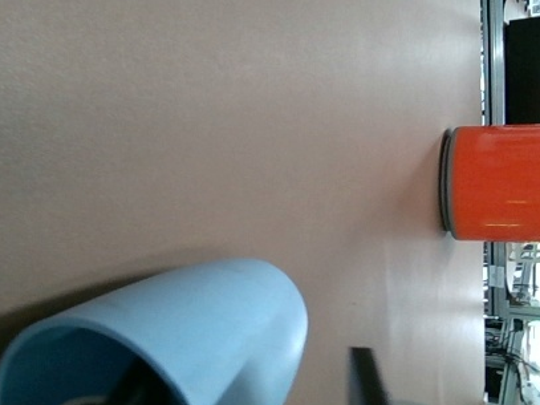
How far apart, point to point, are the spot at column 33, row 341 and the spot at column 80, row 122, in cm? 7.5 cm
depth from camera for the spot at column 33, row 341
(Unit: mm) 149 mm
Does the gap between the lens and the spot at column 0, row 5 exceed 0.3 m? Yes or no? no
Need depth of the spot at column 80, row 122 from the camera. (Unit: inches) 7.1 in
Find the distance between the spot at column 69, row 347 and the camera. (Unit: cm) 16.7 cm
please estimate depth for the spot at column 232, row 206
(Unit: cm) 26.5 cm
